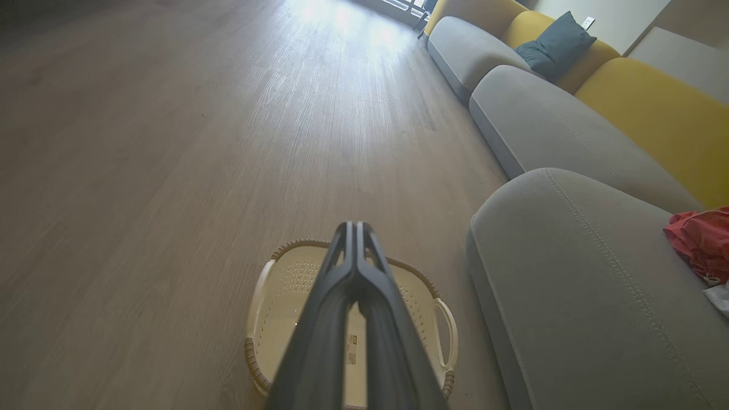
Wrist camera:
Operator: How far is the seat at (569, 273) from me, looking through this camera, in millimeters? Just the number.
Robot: 459
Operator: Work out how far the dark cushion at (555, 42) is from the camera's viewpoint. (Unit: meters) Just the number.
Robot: 1.665
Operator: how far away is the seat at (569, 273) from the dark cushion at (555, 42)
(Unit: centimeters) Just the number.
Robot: 182.6
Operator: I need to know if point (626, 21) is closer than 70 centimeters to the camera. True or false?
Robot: false
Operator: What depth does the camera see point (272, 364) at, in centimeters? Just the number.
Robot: 43.3
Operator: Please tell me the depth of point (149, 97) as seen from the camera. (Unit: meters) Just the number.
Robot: 0.807
